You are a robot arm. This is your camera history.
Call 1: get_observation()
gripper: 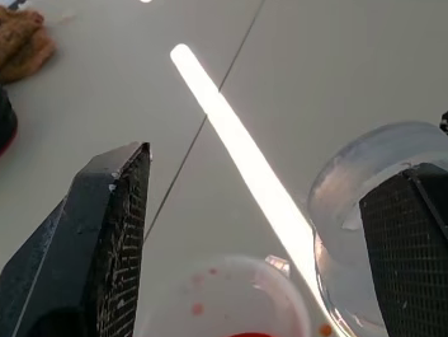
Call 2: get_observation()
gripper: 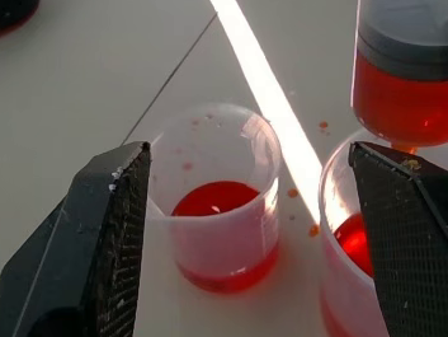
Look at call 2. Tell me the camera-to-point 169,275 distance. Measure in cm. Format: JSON {"estimate_cm": 31.5}
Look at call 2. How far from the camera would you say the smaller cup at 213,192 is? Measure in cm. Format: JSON {"estimate_cm": 31.7}
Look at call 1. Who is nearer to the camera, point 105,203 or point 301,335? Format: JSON {"estimate": "point 105,203"}
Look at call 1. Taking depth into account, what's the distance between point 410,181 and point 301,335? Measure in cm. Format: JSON {"estimate_cm": 16.4}
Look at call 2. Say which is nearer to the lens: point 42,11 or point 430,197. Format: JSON {"estimate": "point 430,197"}
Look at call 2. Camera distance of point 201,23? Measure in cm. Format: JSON {"estimate_cm": 47.1}
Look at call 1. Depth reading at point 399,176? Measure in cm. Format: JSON {"estimate_cm": 8.8}
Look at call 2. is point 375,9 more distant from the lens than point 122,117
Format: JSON {"estimate": false}
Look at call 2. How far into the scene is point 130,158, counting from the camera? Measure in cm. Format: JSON {"estimate_cm": 8.6}
